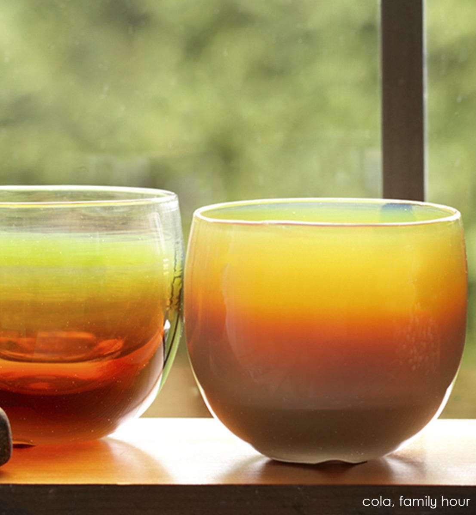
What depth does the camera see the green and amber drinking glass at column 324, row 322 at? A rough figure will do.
0.35 m

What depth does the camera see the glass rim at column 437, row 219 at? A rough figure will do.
0.36 m

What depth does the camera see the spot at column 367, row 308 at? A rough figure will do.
0.35 m

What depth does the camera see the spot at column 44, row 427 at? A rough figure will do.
0.39 m

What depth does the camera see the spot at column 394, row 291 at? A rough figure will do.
0.35 m

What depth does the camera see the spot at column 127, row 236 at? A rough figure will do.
0.39 m

